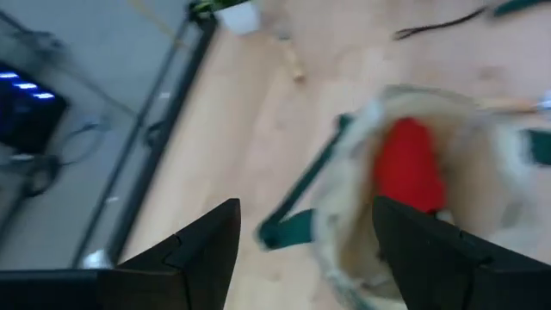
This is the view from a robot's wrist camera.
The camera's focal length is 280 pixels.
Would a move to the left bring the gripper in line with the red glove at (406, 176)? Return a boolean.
false

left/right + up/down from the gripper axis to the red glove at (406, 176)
right 0.11 m / down 0.05 m

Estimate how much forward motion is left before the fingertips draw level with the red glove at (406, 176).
0.14 m

